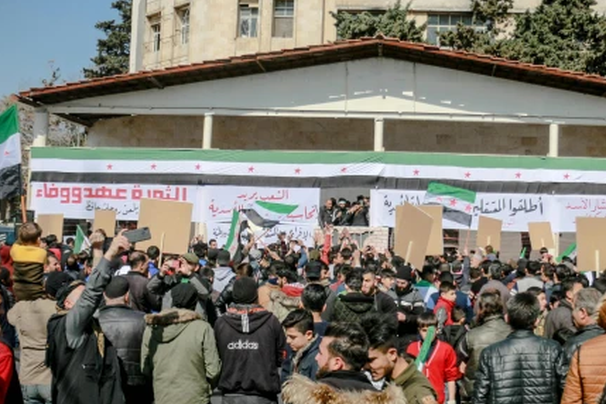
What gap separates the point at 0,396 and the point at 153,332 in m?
1.96

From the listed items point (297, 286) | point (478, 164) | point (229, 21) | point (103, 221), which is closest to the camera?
point (297, 286)

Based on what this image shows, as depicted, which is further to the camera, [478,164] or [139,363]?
[478,164]

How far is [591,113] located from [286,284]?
14.4m

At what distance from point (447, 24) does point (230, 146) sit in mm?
13781

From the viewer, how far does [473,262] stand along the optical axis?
13249 millimetres

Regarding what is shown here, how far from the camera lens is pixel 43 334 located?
21.0 feet

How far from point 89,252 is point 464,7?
24.6 m

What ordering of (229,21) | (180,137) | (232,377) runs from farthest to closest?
(229,21)
(180,137)
(232,377)

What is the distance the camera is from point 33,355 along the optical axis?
6.37m

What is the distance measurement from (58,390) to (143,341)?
0.84 meters

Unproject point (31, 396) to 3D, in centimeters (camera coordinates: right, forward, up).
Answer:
(-209, 636, -150)

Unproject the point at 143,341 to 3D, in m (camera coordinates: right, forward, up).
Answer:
(-1.20, 6.17, -1.06)

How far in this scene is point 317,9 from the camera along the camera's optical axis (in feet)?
114

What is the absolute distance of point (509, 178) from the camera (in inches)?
743

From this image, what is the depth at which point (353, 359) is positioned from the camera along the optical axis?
3643mm

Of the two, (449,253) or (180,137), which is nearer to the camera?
(449,253)

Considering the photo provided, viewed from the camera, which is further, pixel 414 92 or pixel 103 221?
pixel 414 92

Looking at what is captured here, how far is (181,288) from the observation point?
6.10 m

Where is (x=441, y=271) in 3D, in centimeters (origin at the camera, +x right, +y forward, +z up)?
(171, 977, -87)

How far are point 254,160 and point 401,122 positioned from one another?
20.4 ft

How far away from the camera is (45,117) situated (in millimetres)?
23040

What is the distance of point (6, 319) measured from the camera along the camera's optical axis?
724 cm
